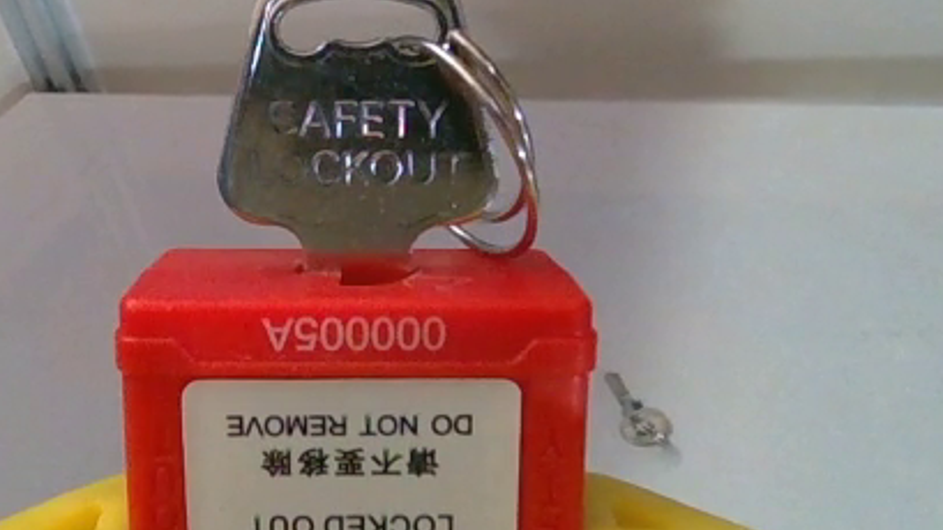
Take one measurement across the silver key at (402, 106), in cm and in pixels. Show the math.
Actual size ≈ 2.6 cm
Endpoints: (224, 137), (508, 89)
Size in the image = √((508 - 224)² + (137 - 89)²) = 288 px
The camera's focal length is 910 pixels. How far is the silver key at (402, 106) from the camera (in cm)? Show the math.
Distance = focal length × actual size / size in the image = 910 × 2.6 / 288 = 8.2 cm
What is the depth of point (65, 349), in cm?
41.9
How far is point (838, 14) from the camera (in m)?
0.489
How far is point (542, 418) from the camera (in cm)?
7.1
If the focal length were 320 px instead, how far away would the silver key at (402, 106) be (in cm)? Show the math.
Distance = focal length × actual size / size in the image = 320 × 2.6 / 288 = 2.9 cm
